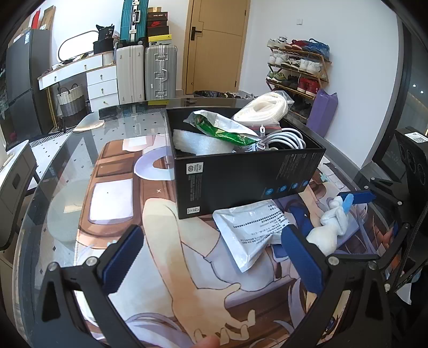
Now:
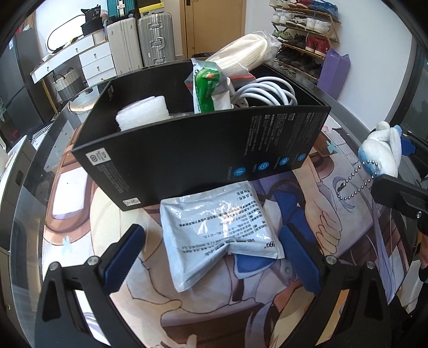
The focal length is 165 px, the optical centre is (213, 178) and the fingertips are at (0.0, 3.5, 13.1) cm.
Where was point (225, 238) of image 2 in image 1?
[266, 234]
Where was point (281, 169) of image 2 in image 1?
[292, 192]
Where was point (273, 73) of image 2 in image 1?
[288, 124]
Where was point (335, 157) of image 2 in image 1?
[326, 184]
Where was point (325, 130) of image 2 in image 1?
[318, 165]
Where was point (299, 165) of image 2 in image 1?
[303, 189]
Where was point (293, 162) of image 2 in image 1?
[300, 187]
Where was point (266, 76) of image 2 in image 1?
[286, 127]
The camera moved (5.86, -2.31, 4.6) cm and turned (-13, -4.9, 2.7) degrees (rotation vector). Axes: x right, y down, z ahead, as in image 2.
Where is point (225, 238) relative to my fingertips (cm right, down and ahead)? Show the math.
In image 1: (266, 234)
Lens distortion: too large to triangulate
Estimated depth ≈ 10.6 cm
Right of the camera ≈ 0.9 cm
Down from the camera ≈ 4.1 cm
From the fingertips = (right, down, depth) - fingertips = (0.9, 4.1, 10.6) - (0.0, 3.5, 13.1) = (0.9, 0.6, -2.5) cm
Is that point where the fingertips would close? maybe
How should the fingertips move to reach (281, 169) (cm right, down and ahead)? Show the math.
In image 1: (292, 192)
Lens distortion: too large to triangulate
Estimated depth ≈ 14.5 cm
Right of the camera ≈ 6.4 cm
Down from the camera ≈ -0.8 cm
From the fingertips = (right, down, depth) - fingertips = (6.4, -0.8, 14.5) - (0.0, 3.5, 13.1) = (6.4, -4.3, 1.4) cm
Is that point where the fingertips would close? no
